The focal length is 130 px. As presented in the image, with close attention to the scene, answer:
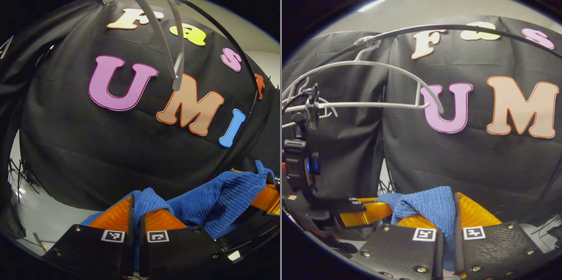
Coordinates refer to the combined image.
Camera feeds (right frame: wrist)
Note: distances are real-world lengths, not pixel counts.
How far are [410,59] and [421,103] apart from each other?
0.382 metres

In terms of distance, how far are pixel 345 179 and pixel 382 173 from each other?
0.389 meters

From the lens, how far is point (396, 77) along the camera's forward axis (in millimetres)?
759

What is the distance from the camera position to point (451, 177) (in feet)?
2.202

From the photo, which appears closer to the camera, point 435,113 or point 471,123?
point 471,123

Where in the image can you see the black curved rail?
(508, 35)

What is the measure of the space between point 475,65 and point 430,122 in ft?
1.371

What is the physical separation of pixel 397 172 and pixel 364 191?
322 mm

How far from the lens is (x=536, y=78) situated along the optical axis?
296 millimetres

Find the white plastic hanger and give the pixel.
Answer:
(364, 83)

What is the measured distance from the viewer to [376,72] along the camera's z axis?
751 millimetres

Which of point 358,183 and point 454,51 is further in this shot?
point 358,183

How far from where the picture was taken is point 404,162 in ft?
2.793

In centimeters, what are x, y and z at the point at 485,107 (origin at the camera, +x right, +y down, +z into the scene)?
(27.2, -16.7, 48.0)

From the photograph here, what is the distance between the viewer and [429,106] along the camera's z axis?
2.119 ft

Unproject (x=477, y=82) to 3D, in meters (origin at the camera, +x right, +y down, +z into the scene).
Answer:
(0.239, -0.305, 0.468)

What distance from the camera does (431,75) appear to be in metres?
0.600

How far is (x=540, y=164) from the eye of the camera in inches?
14.86
